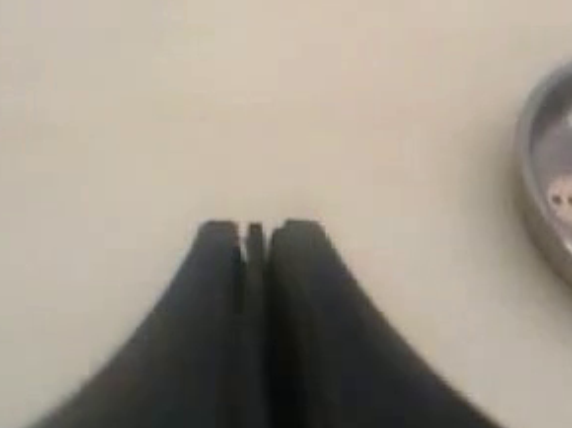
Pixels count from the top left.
> Please compare the spot at (180, 263) and the spot at (194, 46) and say which is nearer to the camera.
spot at (180, 263)
> Say how far the spot at (66, 223) is from the spot at (180, 263). Use inches. Number only.
2.6
> Tell me how far it is between the spot at (401, 235) and the spot at (375, 261). Use inches. Number only.
0.9
